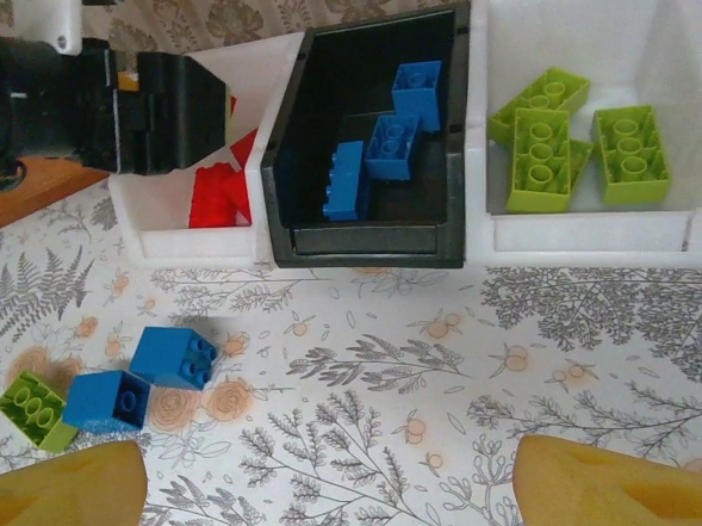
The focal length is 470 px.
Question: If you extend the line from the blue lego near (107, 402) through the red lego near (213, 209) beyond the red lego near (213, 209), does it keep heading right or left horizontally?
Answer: right

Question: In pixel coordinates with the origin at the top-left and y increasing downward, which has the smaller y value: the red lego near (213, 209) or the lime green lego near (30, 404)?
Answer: the red lego

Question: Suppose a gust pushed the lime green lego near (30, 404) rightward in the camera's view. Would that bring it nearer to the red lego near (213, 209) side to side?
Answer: yes

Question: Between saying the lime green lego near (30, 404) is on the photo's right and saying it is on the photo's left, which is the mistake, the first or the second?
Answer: the first

